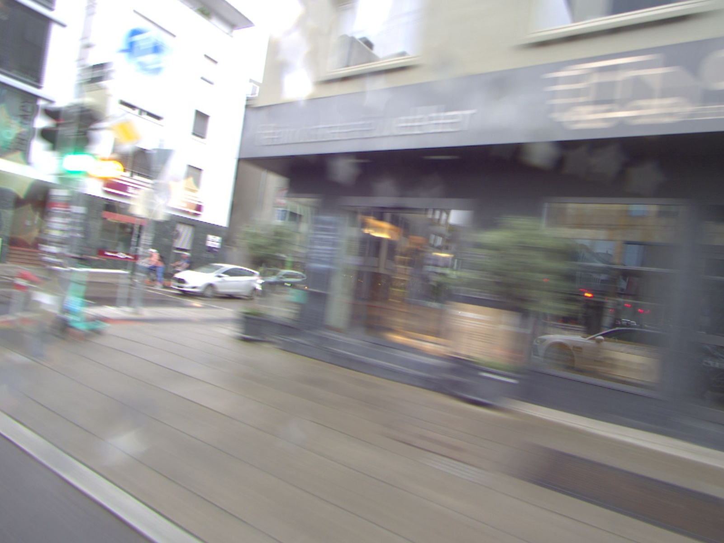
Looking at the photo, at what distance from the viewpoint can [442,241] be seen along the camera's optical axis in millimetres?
15321

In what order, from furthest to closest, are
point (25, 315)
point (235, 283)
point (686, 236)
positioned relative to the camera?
point (235, 283) → point (25, 315) → point (686, 236)

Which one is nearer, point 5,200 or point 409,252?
point 409,252

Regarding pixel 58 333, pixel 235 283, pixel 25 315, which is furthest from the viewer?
pixel 235 283

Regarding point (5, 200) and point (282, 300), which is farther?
point (5, 200)

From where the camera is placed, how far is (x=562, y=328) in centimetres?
728

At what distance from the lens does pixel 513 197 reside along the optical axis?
21.2 feet

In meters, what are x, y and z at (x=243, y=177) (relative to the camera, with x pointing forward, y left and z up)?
(33.63, 8.71, 6.67)

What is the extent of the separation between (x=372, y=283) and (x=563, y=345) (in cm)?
517

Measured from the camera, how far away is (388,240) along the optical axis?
38.2ft

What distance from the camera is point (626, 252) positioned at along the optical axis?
870 cm

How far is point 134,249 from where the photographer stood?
905 inches

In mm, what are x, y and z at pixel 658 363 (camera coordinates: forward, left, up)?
(5218, -3601, -1070)

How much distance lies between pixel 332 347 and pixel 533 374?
3.34 meters

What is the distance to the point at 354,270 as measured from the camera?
1033 cm

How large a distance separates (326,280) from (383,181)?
2.08 meters

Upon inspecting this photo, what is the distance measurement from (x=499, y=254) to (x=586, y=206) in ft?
4.94

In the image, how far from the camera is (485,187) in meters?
6.83

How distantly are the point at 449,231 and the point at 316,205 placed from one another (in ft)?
19.4

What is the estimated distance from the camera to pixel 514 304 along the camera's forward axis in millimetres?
6330

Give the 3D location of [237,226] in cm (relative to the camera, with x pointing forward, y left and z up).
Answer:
(3353, 913, 318)

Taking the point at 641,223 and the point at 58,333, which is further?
the point at 641,223

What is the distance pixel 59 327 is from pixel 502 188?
6.71 meters
